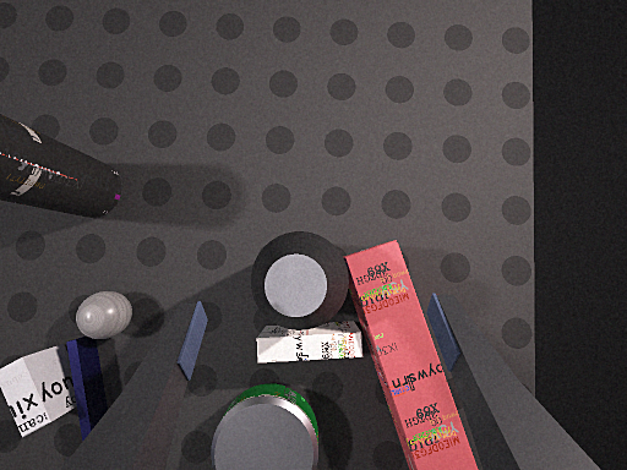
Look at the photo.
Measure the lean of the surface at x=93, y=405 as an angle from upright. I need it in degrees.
1 deg
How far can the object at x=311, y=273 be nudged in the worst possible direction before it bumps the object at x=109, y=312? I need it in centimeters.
12.2 cm
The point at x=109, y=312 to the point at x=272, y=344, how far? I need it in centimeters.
13.6 cm
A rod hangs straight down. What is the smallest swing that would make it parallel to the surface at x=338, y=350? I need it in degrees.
89 deg
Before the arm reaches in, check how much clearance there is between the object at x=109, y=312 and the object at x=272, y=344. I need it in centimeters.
11.5 cm
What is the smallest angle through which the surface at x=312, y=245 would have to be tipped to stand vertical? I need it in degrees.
32 deg
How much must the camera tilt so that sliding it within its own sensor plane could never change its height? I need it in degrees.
5 deg
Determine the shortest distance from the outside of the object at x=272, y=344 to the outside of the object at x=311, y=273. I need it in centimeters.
1.5 cm
